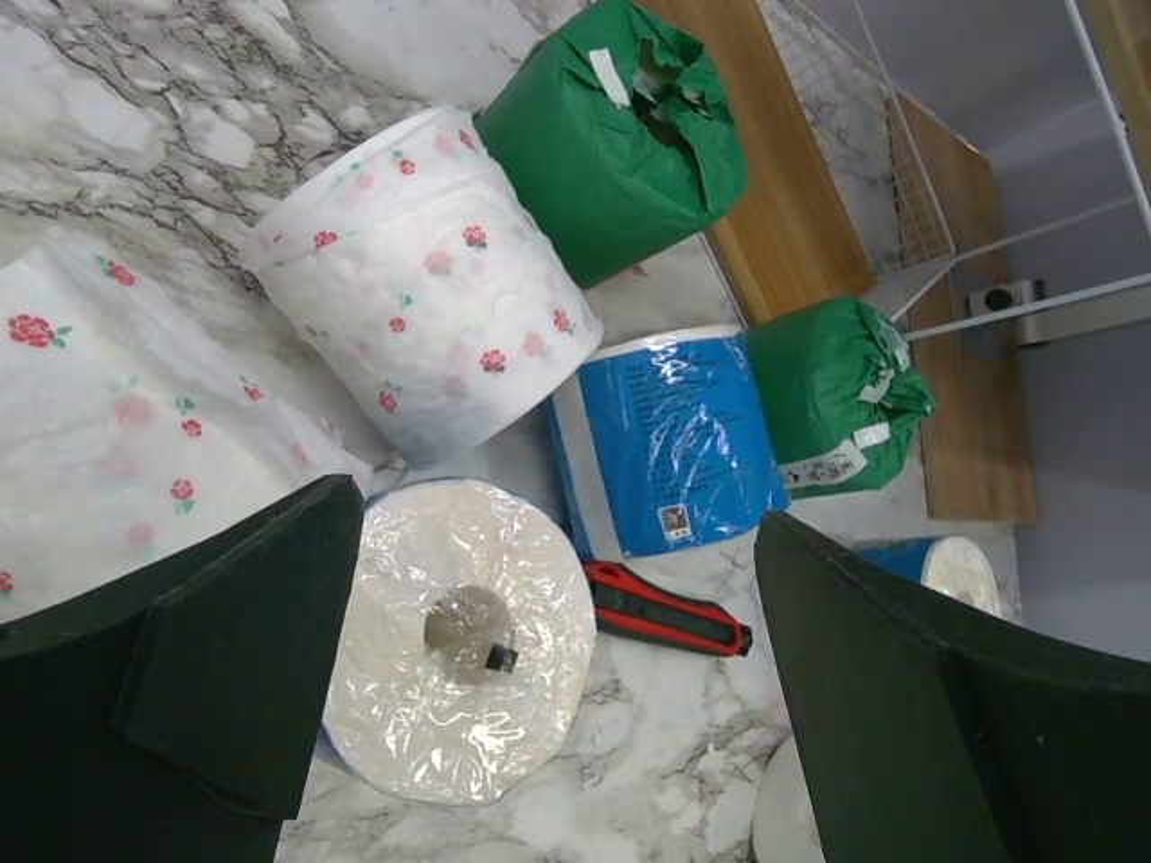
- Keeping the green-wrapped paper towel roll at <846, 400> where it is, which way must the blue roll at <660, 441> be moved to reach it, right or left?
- right
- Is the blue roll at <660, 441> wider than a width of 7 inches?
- nope
